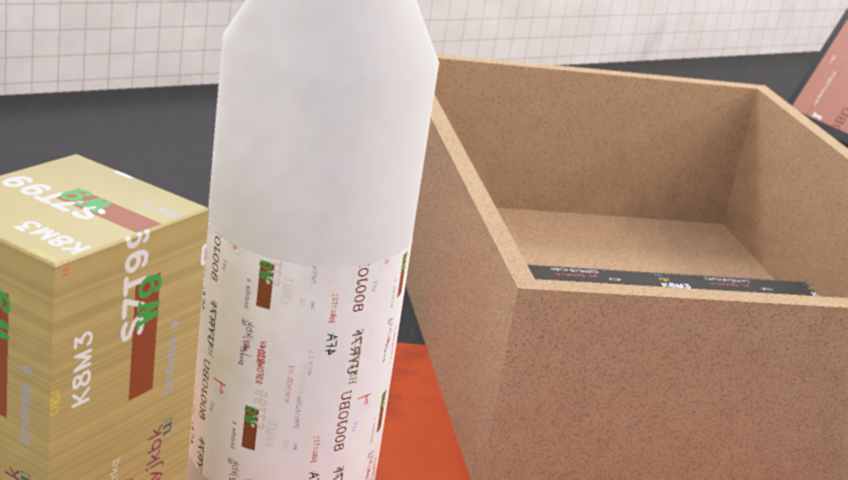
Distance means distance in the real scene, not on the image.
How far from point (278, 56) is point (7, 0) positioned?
0.671 m

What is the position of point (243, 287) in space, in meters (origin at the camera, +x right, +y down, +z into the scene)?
(-0.074, 0.019, 0.523)

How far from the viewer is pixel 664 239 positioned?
3.312 feet

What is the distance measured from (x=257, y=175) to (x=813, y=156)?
543 millimetres

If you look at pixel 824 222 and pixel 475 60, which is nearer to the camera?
pixel 824 222

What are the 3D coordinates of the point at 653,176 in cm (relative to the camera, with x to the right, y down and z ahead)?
(18.4, -5.1, 103.1)

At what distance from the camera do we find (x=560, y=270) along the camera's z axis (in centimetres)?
81.1

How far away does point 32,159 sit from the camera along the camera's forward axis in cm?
98.2

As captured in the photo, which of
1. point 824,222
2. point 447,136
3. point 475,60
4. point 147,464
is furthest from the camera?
point 475,60

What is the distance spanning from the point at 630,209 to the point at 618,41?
1.686 ft

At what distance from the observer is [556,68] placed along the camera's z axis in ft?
3.222

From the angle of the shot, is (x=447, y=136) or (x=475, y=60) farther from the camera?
(x=475, y=60)

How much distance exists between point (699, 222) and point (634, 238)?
0.272ft

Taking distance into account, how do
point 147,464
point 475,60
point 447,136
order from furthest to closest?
point 475,60 > point 447,136 > point 147,464

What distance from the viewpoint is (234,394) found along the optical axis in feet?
1.781

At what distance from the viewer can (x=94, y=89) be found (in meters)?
1.152

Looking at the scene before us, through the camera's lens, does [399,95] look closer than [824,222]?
Yes

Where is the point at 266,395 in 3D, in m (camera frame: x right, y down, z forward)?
(-0.066, 0.065, 0.537)

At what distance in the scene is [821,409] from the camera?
2.182 feet

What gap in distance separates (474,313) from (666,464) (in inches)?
4.98

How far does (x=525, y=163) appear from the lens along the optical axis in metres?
1.008

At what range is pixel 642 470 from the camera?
66.3cm

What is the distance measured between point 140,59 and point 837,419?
28.81 inches
